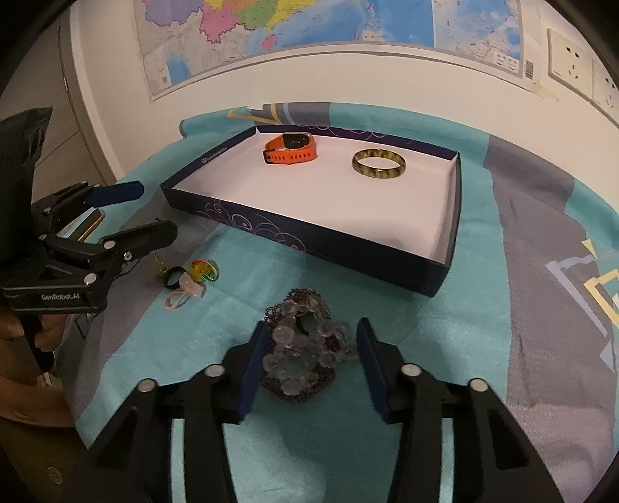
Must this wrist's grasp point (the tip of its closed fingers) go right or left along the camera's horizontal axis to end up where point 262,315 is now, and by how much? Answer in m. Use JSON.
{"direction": "left", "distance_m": 0.032}

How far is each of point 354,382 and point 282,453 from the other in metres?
0.054

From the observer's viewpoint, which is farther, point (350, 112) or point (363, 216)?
point (350, 112)

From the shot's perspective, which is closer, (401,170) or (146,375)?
(146,375)

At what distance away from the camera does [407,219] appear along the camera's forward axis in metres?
0.184

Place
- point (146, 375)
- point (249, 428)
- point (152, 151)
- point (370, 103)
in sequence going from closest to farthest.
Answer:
point (249, 428) < point (146, 375) < point (370, 103) < point (152, 151)

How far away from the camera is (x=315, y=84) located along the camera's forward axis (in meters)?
0.315

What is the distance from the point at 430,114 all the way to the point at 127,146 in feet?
3.976

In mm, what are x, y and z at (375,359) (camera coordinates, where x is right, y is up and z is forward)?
(25, -35, 84)

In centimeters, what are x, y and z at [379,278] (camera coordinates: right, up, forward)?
(4.4, -0.7, 15.1)

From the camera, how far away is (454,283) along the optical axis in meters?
0.142

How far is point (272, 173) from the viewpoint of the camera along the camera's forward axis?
25.7 cm

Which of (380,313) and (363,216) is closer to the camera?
(380,313)

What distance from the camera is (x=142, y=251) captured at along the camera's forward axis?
0.114 m

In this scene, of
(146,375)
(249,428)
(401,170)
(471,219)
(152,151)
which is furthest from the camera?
(152,151)

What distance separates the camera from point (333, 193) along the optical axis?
217 mm

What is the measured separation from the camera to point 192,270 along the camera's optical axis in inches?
6.53

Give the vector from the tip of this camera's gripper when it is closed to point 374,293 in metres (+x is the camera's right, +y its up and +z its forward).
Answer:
(0.039, 0.020, 0.016)

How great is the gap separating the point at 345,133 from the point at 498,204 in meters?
0.202

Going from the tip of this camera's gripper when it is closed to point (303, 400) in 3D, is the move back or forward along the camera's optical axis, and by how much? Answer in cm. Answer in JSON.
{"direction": "back", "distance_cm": 2.1}

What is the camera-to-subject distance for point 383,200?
204mm

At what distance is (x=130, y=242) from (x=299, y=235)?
4.36 inches

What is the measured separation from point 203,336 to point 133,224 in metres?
0.214

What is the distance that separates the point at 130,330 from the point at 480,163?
458 mm

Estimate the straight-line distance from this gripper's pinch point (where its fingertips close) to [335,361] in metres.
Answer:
0.021

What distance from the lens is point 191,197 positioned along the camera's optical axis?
0.669 ft

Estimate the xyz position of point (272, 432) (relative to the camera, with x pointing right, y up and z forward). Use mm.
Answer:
(-20, -84, 99)
